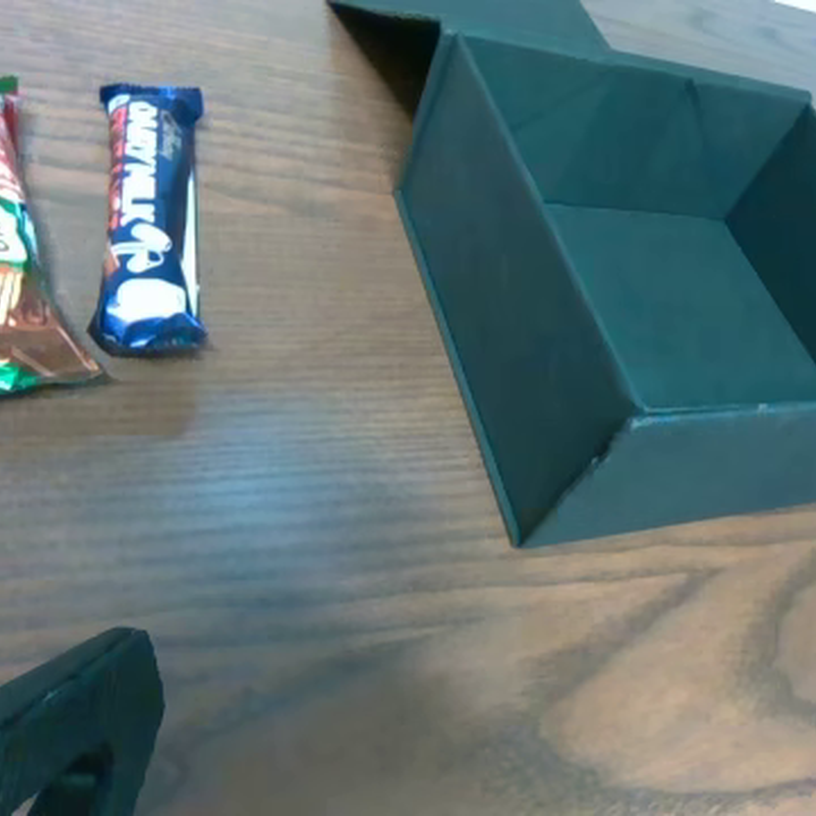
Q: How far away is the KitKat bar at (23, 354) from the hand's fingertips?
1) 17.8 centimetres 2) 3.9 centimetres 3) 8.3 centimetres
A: 1)
